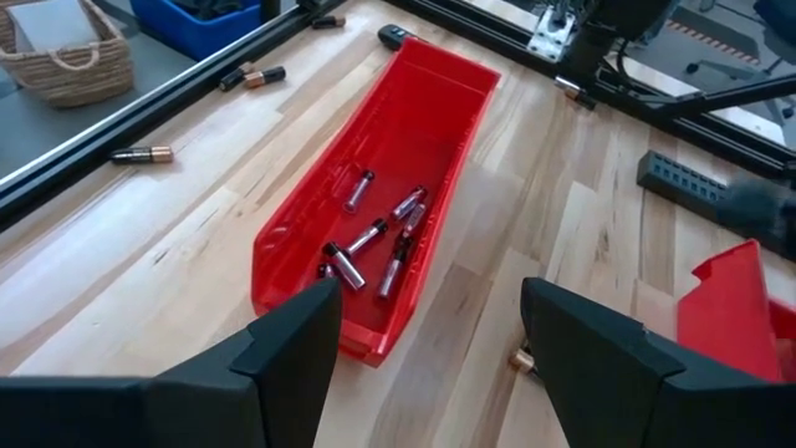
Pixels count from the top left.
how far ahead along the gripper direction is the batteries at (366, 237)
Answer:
9.3 inches.
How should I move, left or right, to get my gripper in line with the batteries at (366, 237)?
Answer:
Left.
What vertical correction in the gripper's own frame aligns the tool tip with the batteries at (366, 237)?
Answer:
2.9 inches down.
